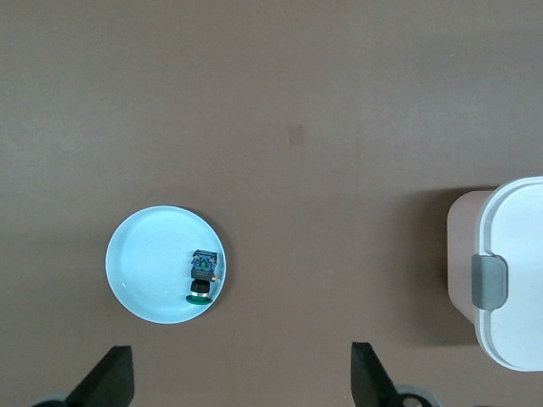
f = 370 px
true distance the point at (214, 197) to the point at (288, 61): 0.232 metres
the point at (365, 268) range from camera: 0.584 metres
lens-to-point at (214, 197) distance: 0.570 metres
